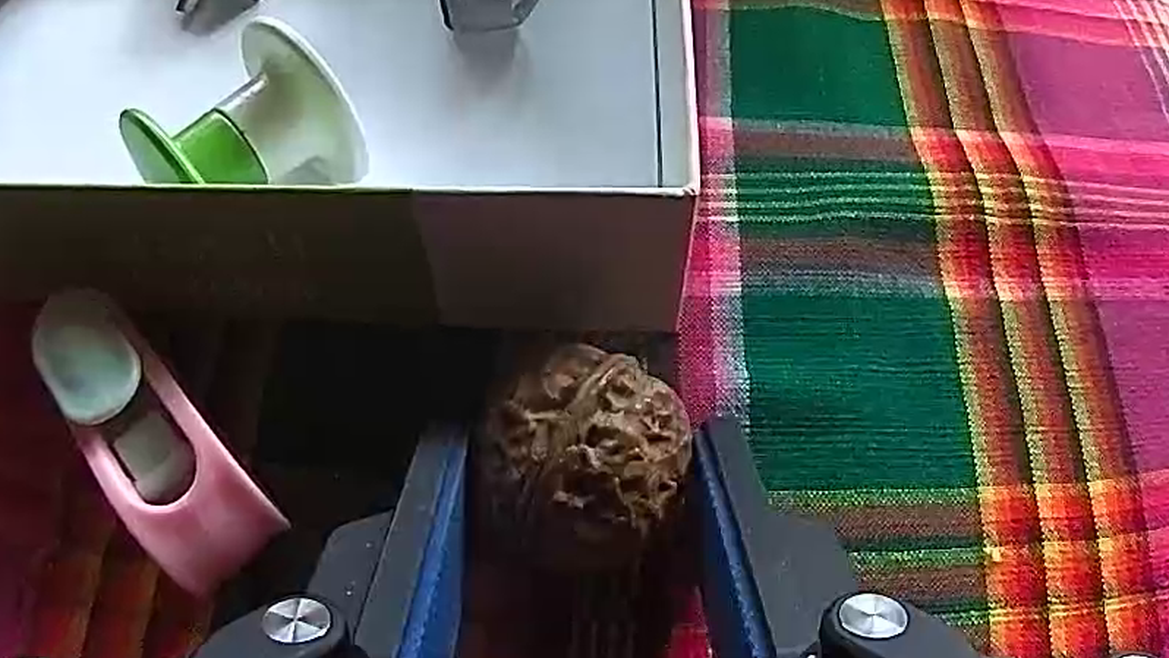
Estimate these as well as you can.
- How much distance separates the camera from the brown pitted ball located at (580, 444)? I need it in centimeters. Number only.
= 10.7
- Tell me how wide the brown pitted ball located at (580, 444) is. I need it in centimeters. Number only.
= 2.6
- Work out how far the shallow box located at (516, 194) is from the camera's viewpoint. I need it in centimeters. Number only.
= 11.6
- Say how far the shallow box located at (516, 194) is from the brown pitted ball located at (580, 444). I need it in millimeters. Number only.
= 33
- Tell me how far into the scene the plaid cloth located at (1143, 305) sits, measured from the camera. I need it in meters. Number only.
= 0.144
